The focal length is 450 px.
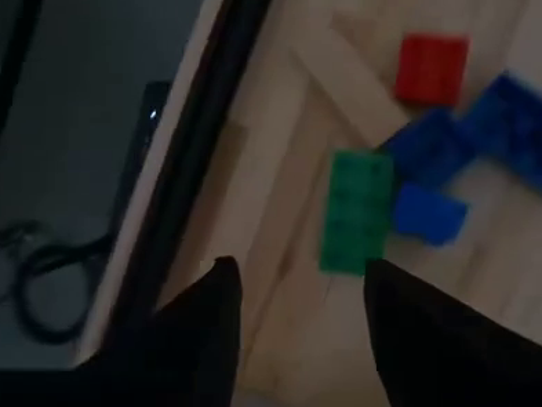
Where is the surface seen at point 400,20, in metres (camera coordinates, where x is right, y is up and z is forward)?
(0.070, 0.099, 0.241)

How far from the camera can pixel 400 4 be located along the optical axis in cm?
24.1

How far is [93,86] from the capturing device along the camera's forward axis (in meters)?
1.26

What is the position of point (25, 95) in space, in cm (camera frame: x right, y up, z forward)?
(-73.7, 32.3, 132.9)

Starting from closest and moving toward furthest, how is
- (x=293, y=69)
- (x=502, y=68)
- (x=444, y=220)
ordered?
(x=444, y=220) < (x=502, y=68) < (x=293, y=69)

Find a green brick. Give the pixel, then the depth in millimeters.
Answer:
(359, 210), 226 millimeters

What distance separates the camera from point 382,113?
230 mm

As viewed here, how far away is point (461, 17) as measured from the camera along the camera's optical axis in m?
0.23

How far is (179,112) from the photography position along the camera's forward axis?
0.26 metres

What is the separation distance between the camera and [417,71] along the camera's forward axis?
0.723ft

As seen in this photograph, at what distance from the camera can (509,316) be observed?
0.23m

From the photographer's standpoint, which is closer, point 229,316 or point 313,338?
point 229,316

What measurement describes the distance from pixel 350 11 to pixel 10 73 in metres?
1.41

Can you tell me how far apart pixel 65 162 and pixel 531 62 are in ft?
4.24

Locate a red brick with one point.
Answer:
(432, 68)

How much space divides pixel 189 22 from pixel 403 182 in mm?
1098

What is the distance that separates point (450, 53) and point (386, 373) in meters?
0.18

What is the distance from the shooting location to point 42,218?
4.320 ft

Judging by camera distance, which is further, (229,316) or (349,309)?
(349,309)
